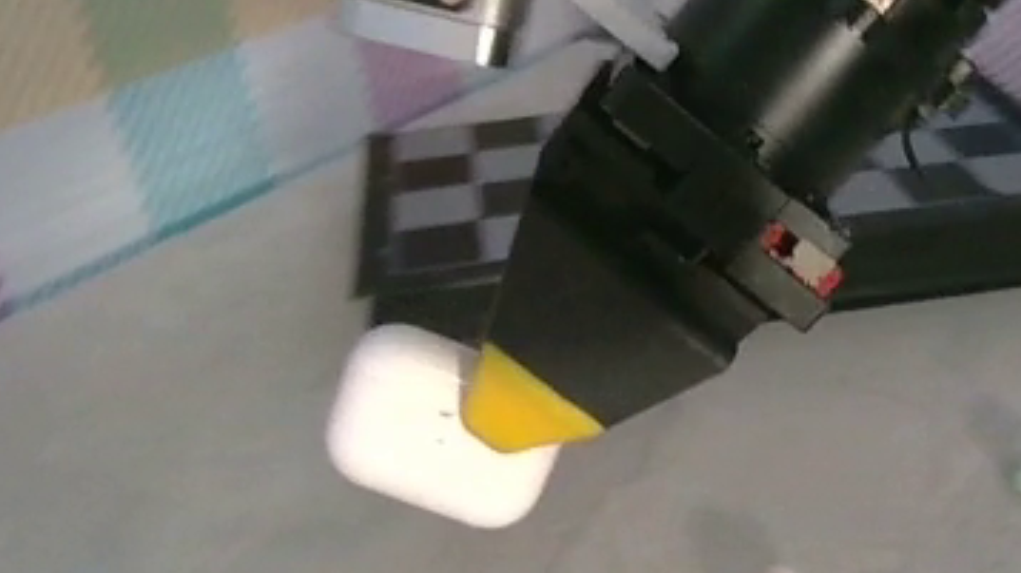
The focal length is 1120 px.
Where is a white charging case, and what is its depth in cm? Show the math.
Location: (397, 437)
Edge pixels: (340, 389), (552, 466)
Apparent size = √((552 - 340)² + (466 - 389)²) = 226 px
Physical size ≈ 5.9 cm
Depth = focal length × physical size / apparent size = 1120 × 5.9 / 226 = 29.2 cm
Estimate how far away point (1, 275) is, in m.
0.590
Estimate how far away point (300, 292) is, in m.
0.568
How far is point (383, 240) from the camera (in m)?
0.519
